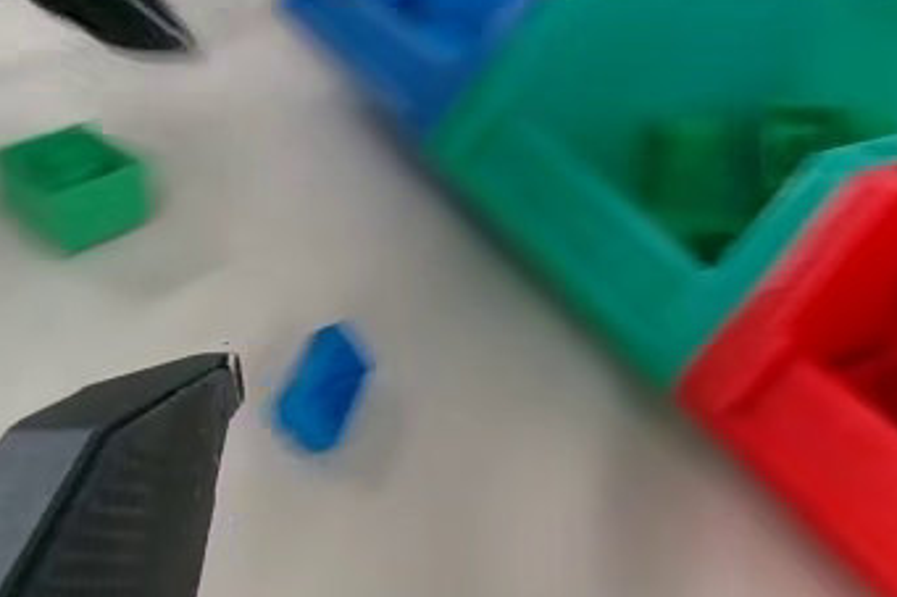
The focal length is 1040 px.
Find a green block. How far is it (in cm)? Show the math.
Position in the image: (72, 185)
Edge pixels: (4, 212), (146, 164)
Apparent span = √((146 − 4)² + (212 − 164)²) = 150 px
Real span ≈ 4.1 cm
Distance from the camera = focal length × real span ÷ apparent span = 1040 × 4.1 ÷ 150 = 28.4 cm
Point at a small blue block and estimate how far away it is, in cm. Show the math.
Position in the image: (316, 401)
Edge pixels: (297, 442), (351, 334)
Apparent span = √((351 − 297)² + (442 − 334)²) = 121 px
Real span ≈ 3.0 cm
Distance from the camera = focal length × real span ÷ apparent span = 1040 × 3.0 ÷ 121 = 25.8 cm
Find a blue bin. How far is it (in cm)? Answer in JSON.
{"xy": [393, 38], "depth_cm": 32.9}
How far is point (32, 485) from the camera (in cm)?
6.9
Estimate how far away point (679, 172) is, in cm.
33.4
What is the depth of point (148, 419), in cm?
8.0
